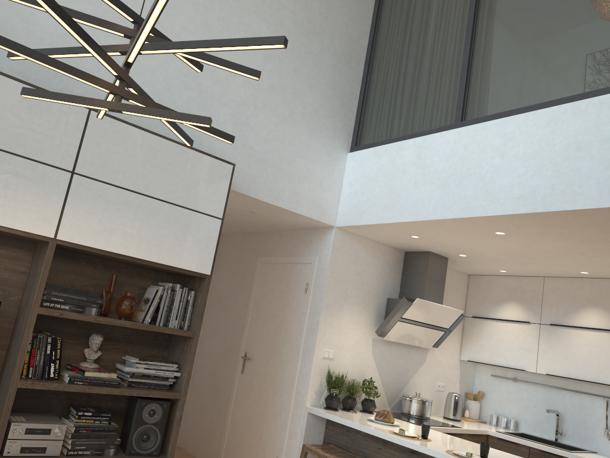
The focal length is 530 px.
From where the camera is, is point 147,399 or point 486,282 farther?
point 486,282

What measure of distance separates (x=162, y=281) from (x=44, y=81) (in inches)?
58.0

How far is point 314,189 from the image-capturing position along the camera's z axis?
458 cm

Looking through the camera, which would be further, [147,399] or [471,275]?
[471,275]

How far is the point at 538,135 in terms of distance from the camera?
3402 millimetres

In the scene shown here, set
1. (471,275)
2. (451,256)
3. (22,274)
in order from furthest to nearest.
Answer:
1. (471,275)
2. (451,256)
3. (22,274)

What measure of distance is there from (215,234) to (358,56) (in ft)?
8.06

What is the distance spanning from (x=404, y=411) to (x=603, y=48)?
342cm

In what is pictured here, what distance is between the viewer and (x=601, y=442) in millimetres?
4808

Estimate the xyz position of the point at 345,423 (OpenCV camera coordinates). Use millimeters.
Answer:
(311, 1481, 4022)

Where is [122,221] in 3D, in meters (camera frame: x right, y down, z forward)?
(-1.10, -0.04, 3.17)

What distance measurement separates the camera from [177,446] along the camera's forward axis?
19.0 feet

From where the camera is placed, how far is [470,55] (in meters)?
4.08

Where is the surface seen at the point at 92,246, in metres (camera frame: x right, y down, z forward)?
(-1.23, 0.10, 3.06)

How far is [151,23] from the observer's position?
4.56ft

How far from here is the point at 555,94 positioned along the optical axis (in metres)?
3.43

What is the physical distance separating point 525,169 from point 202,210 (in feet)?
6.96

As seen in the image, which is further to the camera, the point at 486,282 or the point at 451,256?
the point at 486,282

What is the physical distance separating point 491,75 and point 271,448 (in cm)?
354

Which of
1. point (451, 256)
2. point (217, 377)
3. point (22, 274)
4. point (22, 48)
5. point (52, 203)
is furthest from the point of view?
point (217, 377)

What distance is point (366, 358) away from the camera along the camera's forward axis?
192 inches

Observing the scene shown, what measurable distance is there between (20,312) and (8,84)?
1268mm

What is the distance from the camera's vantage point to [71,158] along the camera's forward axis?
3005 millimetres
